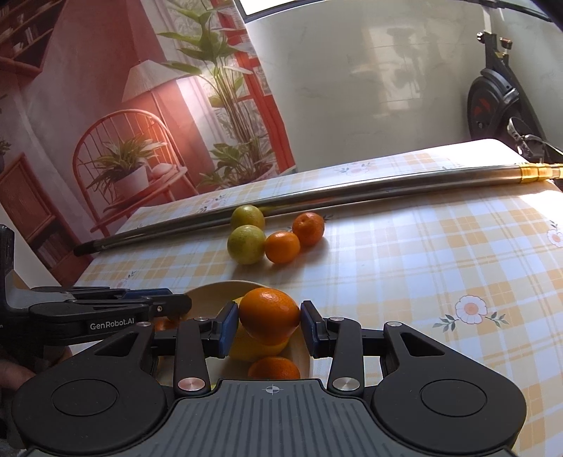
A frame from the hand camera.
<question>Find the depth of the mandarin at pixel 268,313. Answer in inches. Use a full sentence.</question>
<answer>From the lens, the mandarin at pixel 268,313 is about 5.0 inches away.</answer>
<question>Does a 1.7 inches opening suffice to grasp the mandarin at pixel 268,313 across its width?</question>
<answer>yes</answer>
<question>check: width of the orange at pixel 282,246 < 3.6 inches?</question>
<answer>yes</answer>
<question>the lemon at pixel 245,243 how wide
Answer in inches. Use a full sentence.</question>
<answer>The physical width of the lemon at pixel 245,243 comes out to 1.7 inches.</answer>
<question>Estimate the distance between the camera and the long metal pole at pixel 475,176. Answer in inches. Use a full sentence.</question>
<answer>By my estimate, the long metal pole at pixel 475,176 is 10.5 inches from the camera.</answer>
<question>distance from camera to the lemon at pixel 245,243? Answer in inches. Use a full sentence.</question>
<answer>Relative to the camera, the lemon at pixel 245,243 sits at a depth of 11.7 inches.</answer>
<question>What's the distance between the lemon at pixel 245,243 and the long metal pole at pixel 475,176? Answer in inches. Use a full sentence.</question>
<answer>The 3D distance between the lemon at pixel 245,243 and the long metal pole at pixel 475,176 comes to 12.6 inches.</answer>
